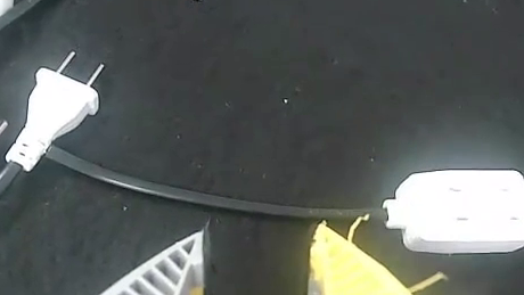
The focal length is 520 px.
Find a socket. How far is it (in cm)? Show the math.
Position in the image: (465, 212)
Endpoints: (461, 170), (461, 253)
Apparent size = 253 − 170 = 83 px
Real size ≈ 3.3 cm
Distance = focal length × real size / apparent size = 520 × 3.3 / 83 = 20.7 cm
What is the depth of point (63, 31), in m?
0.228
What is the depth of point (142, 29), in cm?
23.7
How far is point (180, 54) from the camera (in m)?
0.235
